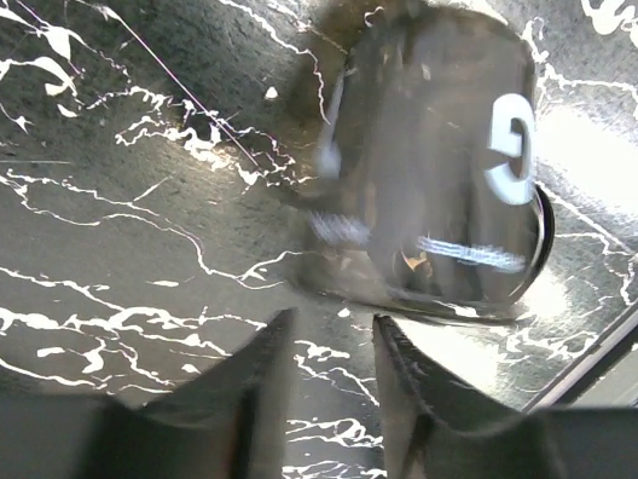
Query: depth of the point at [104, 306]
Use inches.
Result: 8.9 inches
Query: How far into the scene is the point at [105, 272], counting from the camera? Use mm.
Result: 218 millimeters
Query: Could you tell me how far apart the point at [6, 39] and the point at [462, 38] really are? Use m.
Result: 0.148 meters
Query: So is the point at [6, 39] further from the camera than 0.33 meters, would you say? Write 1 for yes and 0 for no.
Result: 0
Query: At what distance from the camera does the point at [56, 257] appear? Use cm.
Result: 20.9 centimeters
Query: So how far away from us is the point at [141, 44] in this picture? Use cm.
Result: 17.2 centimeters
